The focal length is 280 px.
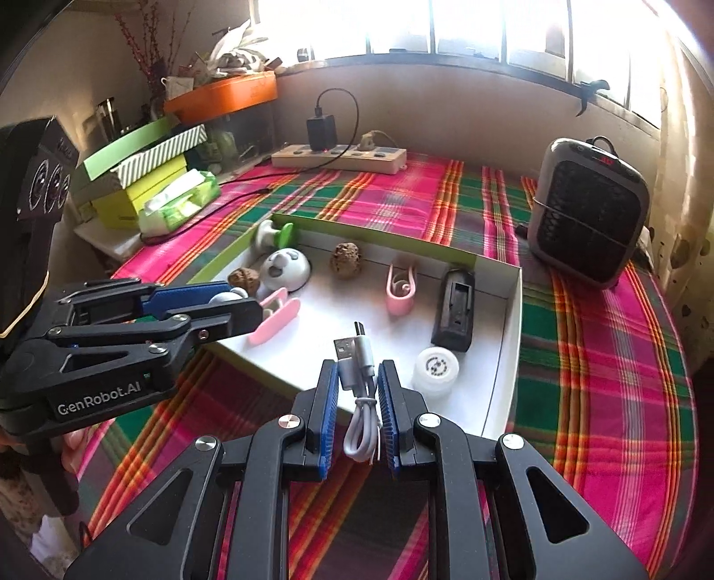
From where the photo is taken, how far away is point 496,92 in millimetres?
348

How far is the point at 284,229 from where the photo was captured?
24.1cm

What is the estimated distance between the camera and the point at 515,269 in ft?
0.60

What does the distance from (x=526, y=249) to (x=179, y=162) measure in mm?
583

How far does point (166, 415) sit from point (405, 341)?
0.611 ft

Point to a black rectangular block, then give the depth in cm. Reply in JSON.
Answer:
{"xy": [455, 311], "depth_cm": 17.6}

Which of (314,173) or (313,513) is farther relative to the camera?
(314,173)

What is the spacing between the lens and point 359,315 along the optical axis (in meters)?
0.21

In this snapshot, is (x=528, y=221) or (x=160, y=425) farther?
(x=528, y=221)

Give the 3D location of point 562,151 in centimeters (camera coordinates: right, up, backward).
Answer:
(18.2, 13.0, -16.1)

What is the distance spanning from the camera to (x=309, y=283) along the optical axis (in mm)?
235

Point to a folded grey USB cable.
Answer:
(359,379)

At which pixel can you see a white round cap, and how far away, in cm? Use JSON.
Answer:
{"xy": [435, 367], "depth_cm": 15.1}

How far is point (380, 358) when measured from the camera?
18.0cm

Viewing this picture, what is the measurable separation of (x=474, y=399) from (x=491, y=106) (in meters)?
0.51

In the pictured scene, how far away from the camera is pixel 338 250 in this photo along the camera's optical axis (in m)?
0.22

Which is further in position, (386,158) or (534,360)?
(386,158)

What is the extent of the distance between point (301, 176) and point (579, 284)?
433mm

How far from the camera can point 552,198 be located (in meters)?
0.19

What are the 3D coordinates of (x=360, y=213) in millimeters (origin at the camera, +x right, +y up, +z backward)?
(7, 102, -315)
